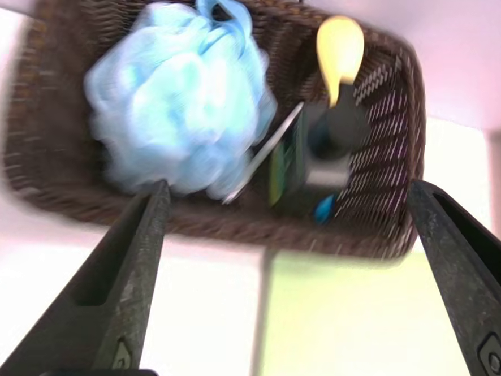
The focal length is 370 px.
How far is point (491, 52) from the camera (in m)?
0.32
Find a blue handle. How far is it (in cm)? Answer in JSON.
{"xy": [241, 20], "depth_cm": 25.8}
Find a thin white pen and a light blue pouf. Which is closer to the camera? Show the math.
Thin white pen: pixel (264, 152), depth ≈ 34.4 cm
Light blue pouf: pixel (177, 112), depth ≈ 23.4 cm
Compare the depths: 23.4 < 34.4
Closer to the camera: light blue pouf
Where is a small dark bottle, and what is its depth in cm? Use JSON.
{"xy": [322, 164], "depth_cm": 25.8}
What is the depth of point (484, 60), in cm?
33.5
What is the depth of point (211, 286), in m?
0.33
